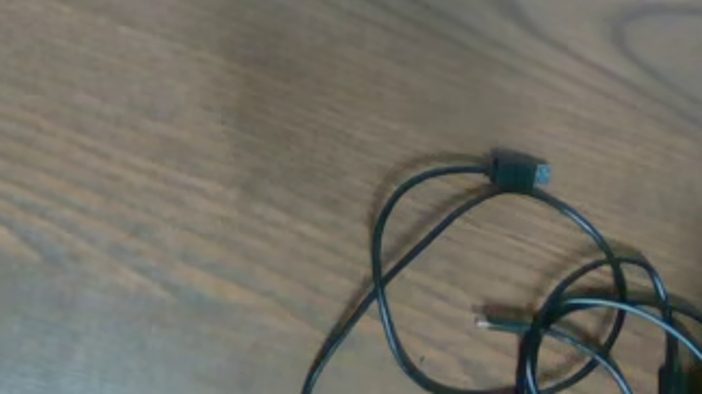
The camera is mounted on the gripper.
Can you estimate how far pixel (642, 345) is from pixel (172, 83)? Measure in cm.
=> The distance is about 32.4 cm.
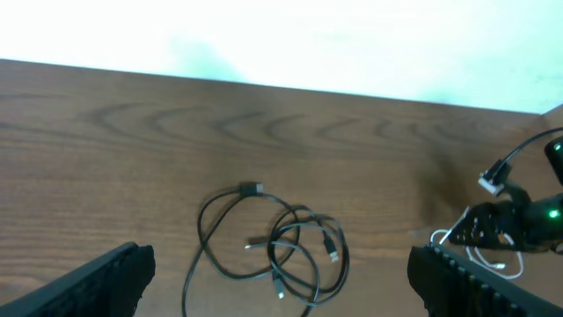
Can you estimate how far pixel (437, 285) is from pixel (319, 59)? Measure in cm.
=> The distance is about 50.5 cm.
